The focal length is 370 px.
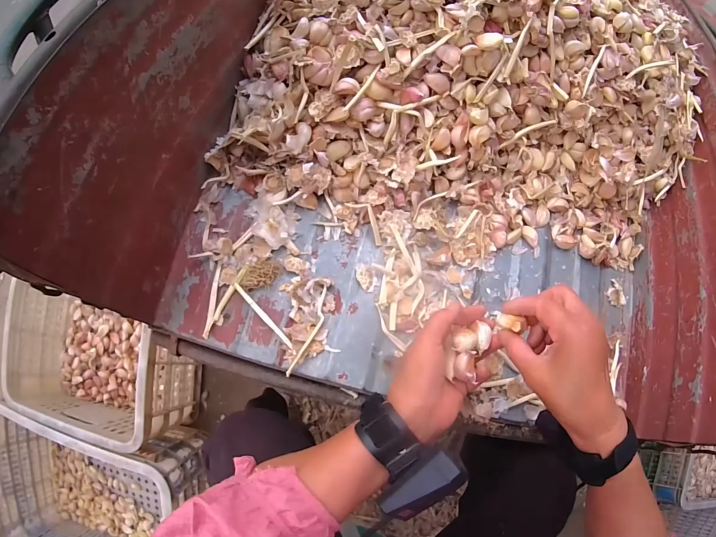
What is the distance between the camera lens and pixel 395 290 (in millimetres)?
376

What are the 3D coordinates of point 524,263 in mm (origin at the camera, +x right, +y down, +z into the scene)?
(205, -9, 422)

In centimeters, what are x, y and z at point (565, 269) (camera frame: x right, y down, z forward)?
(26.9, -0.2, 42.6)

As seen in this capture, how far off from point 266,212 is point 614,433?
1.266 ft

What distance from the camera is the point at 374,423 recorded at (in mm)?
265

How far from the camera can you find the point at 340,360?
1.156ft

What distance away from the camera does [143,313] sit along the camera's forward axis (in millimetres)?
332

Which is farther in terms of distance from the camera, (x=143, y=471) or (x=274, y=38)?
(x=143, y=471)

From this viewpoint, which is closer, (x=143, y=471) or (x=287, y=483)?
(x=287, y=483)

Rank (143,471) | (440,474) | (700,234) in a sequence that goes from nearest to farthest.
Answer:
1. (440,474)
2. (700,234)
3. (143,471)

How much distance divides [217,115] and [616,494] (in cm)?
55.0

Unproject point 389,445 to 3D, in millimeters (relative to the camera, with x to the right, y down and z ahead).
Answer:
(20, 132, 253)

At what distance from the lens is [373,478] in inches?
9.94

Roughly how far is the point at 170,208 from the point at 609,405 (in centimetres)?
43.5

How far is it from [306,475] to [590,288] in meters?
0.414

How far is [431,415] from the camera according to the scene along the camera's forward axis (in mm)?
267

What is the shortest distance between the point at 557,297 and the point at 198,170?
1.244ft

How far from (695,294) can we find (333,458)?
0.440 meters

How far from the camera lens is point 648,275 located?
39.4cm

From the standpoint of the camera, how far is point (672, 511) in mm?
643

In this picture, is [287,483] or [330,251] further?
[330,251]

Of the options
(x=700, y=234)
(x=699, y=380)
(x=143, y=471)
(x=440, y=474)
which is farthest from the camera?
(x=143, y=471)

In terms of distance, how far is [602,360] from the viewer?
0.219 metres
